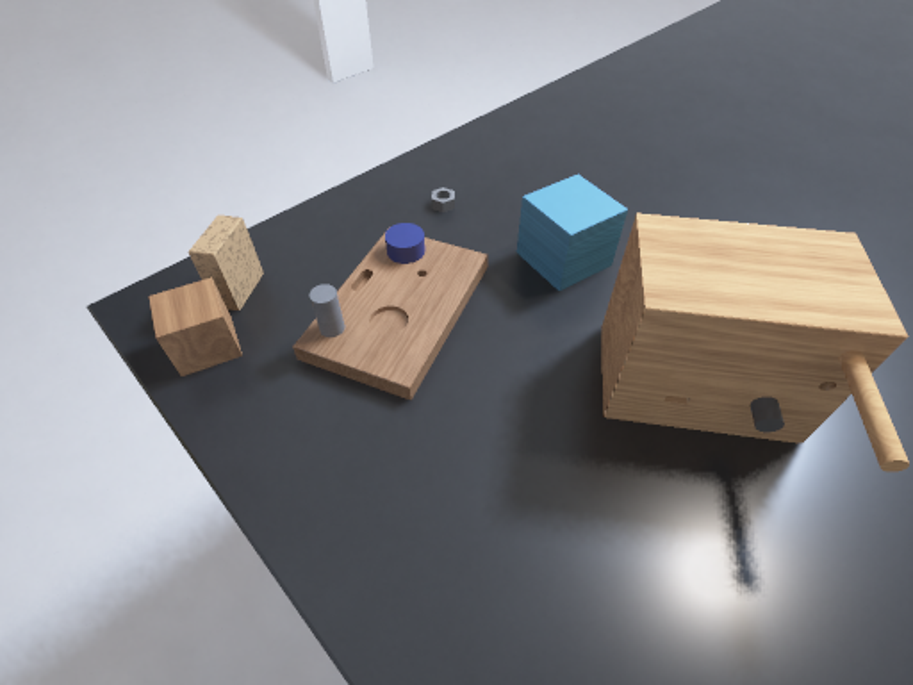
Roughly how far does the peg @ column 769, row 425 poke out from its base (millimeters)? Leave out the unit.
14
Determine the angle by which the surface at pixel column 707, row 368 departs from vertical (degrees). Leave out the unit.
0
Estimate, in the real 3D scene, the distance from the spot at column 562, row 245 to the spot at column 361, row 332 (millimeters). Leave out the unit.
149
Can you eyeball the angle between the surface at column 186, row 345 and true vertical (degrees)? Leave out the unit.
0
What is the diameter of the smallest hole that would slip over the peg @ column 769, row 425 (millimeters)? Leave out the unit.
14
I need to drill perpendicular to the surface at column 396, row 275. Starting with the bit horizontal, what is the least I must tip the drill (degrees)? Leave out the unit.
90
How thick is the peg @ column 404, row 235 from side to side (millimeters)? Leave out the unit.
29
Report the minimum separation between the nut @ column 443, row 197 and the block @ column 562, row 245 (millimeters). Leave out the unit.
76
